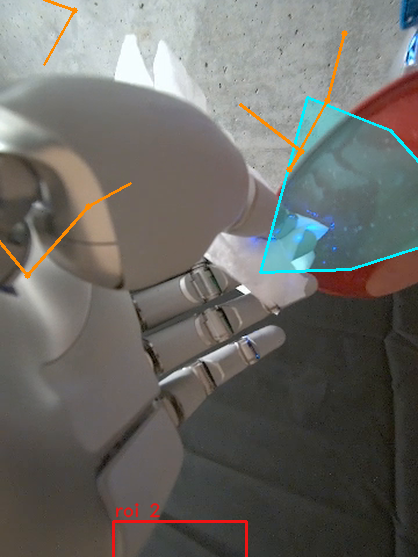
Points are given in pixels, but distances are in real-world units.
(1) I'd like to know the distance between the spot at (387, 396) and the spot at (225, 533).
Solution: approx 0.304 m
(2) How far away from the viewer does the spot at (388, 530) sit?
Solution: The spot at (388, 530) sits about 0.331 m away.
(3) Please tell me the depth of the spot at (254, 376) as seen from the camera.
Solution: Around 0.496 m.
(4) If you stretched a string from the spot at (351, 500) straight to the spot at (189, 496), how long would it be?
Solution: It comes to 0.205 m.
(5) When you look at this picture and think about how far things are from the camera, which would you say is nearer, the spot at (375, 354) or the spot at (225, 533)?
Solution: That would be the spot at (225, 533).
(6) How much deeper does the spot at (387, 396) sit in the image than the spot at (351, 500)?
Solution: About 0.084 m.
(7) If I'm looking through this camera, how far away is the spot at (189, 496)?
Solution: Close to 0.383 m.
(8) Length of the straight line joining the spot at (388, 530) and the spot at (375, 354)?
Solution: Approximately 0.251 m.
